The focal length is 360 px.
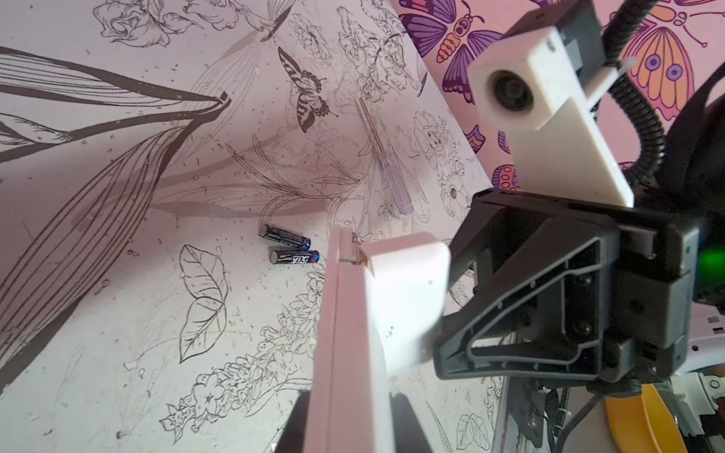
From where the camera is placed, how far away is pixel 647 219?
0.492 feet

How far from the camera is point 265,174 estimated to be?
0.298 metres

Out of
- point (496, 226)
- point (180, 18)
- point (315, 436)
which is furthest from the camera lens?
point (180, 18)

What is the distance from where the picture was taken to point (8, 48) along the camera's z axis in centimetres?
19.1

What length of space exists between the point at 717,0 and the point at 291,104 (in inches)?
23.81

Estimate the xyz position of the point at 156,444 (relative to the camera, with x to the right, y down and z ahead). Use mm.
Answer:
(-106, 105, 189)

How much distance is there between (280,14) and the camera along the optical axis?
1.255ft

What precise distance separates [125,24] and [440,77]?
58.0 cm

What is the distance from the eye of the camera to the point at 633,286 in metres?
0.153

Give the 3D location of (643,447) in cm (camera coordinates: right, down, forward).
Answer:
(47.3, 34.7, 64.3)

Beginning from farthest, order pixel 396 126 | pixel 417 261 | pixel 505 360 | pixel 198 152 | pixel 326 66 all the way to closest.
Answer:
pixel 396 126 → pixel 326 66 → pixel 198 152 → pixel 505 360 → pixel 417 261

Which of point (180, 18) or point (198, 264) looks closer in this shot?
point (198, 264)

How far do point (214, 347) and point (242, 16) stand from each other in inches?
11.22

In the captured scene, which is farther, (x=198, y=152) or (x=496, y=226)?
(x=198, y=152)

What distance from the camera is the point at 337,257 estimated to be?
124 mm

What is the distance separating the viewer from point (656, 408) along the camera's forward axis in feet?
2.469

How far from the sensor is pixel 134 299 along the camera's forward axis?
20.1cm

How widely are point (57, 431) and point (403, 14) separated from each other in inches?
29.04

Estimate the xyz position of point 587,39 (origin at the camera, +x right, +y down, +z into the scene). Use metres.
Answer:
(0.087, -0.068, 0.139)

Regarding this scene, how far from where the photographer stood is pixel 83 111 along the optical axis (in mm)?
210

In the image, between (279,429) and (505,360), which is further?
(279,429)

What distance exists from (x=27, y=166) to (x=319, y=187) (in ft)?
0.677

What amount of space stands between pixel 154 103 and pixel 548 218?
254 mm
